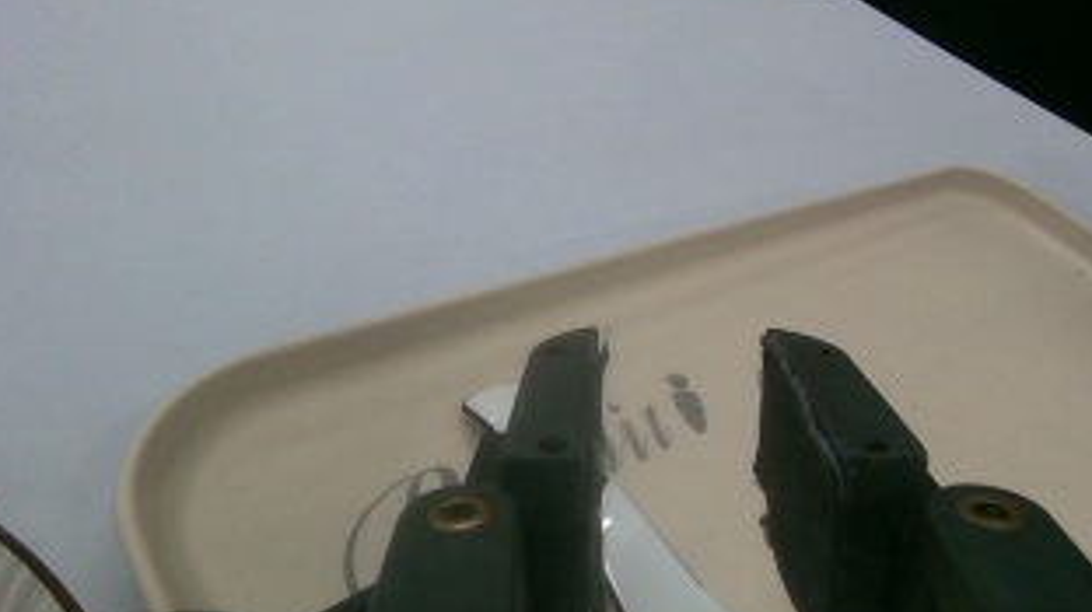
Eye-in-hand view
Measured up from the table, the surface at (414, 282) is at 0 cm.
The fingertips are 6 cm off the table.
